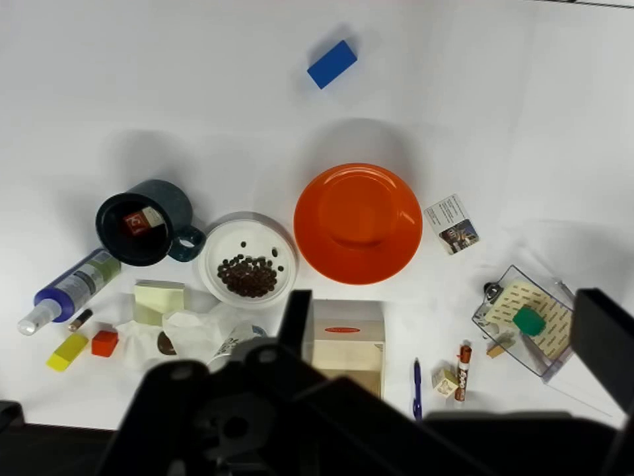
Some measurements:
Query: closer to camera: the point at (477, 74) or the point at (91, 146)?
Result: The point at (477, 74)
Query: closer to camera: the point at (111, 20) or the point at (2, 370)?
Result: The point at (111, 20)
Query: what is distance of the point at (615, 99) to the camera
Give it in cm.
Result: 59.6 cm
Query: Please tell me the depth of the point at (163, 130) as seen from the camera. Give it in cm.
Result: 68.0 cm
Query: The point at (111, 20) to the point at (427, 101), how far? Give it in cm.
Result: 41.2 cm
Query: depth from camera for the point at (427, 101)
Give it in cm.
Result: 62.4 cm
